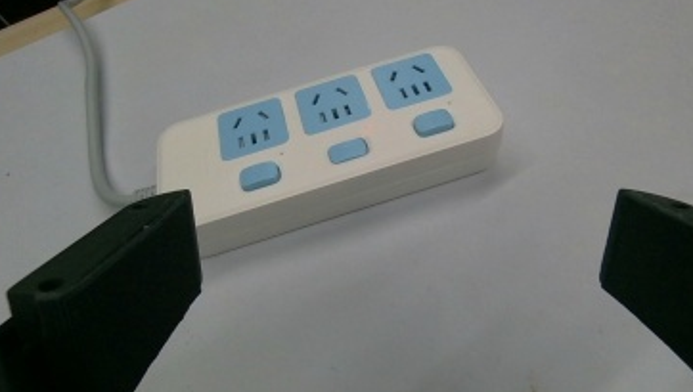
closer to viewer the strip at pixel (332,142) vs pixel (131,136): the strip at pixel (332,142)
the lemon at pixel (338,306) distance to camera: lemon not visible
